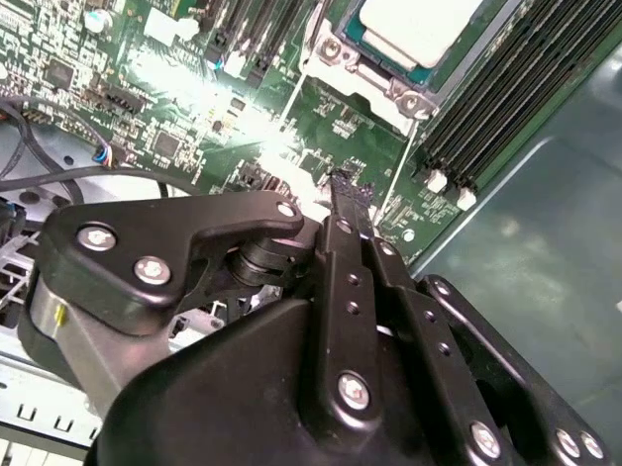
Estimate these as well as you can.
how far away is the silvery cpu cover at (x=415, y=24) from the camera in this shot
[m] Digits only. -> 0.170
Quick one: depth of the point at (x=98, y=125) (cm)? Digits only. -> 20.4
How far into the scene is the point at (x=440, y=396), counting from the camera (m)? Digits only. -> 0.072
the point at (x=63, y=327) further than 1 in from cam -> yes
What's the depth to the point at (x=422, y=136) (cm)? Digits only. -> 20.6
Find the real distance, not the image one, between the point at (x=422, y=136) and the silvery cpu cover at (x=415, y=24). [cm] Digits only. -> 5.6
